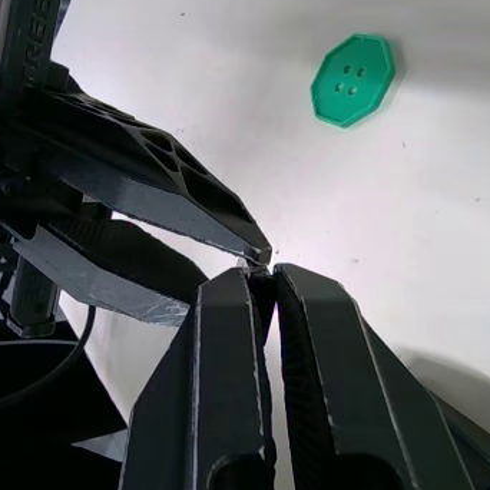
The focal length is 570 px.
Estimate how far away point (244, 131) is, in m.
0.331
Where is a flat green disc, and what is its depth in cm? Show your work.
Pixel: (353, 79)
Opposite edges: (331, 123), (375, 35)
Size in the image = √((375 − 331)² + (123 − 35)²) = 98 px
Actual size ≈ 4.5 cm
Depth = focal length × actual size / size in the image = 570 × 4.5 / 98 = 26.2 cm
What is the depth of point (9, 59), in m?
0.131
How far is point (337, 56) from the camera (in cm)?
27.9
